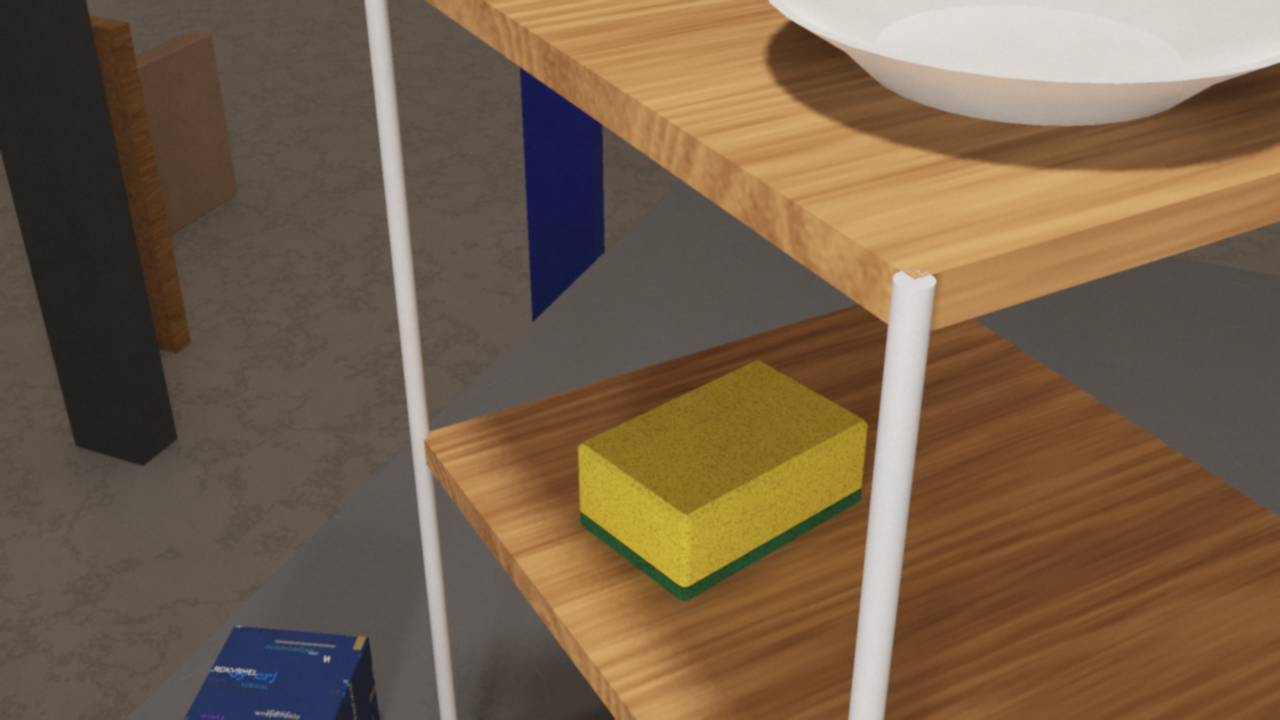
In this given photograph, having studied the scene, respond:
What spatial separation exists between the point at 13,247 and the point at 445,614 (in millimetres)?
3075

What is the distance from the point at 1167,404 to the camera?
1.080 metres

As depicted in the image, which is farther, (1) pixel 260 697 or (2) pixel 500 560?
(1) pixel 260 697

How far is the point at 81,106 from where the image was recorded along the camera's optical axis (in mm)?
2294

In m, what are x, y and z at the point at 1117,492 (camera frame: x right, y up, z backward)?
(0.199, -0.055, -0.592)

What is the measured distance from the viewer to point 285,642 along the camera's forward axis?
75.6 centimetres

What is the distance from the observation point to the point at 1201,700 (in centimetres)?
49.0

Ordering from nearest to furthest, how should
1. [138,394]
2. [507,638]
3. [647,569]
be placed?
1. [647,569]
2. [507,638]
3. [138,394]

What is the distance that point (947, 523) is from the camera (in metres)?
0.575

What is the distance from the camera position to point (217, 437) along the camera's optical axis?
2.705 m

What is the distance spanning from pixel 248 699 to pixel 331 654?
0.049 meters

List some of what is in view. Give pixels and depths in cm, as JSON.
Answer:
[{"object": "sponge", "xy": [720, 477], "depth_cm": 53.4}]

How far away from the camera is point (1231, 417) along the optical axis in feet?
3.493

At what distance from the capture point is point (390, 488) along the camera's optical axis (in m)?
0.992

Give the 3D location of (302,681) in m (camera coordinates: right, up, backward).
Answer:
(-0.174, -0.165, -0.732)

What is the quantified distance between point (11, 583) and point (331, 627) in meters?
1.711

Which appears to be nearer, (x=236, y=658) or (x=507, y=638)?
(x=236, y=658)

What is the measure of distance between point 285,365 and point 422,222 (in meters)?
0.699
